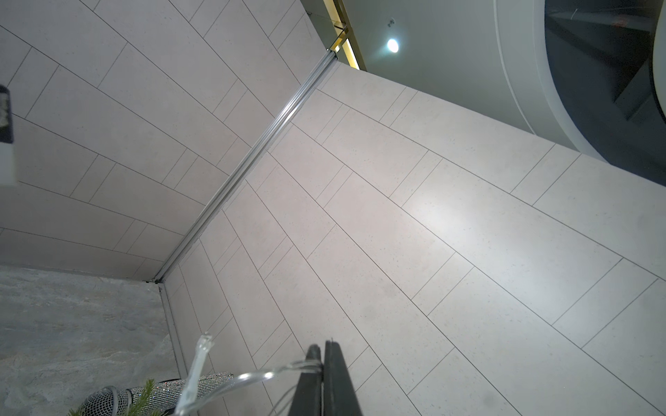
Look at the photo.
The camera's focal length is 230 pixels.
Point (x=276, y=275) sits 24 inches from the camera.
Point (x=528, y=390) sits 14 inches from the camera.
Seen from the camera, point (x=230, y=311) lies at a depth of 26 inches.
